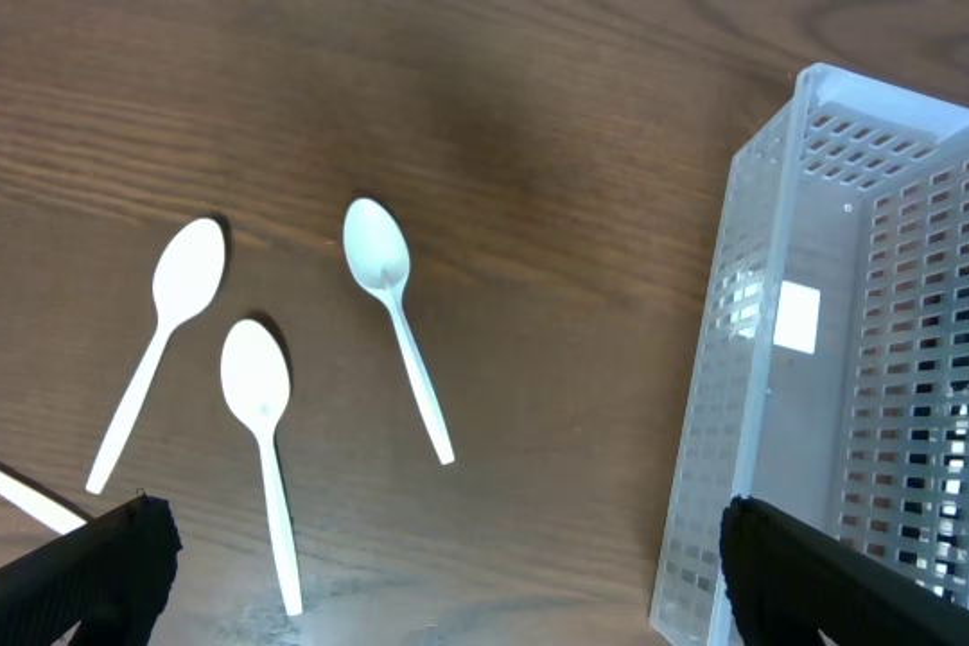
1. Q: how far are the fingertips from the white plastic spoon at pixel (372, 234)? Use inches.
That's about 11.2 in.
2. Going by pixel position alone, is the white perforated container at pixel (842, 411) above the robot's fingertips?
Yes.
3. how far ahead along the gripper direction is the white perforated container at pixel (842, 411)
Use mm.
That'd be 248 mm.
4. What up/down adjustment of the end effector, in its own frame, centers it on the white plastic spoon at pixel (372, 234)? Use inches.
For the arm to point straight at the white plastic spoon at pixel (372, 234), its up/down shift in the gripper's frame is 1.4 in down.
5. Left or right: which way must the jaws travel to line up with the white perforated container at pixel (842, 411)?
It's right for the white perforated container at pixel (842, 411).
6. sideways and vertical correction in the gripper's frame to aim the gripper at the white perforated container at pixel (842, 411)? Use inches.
The alignment correction needed for the white perforated container at pixel (842, 411) in the gripper's frame is 10.4 in right and 5.8 in down.
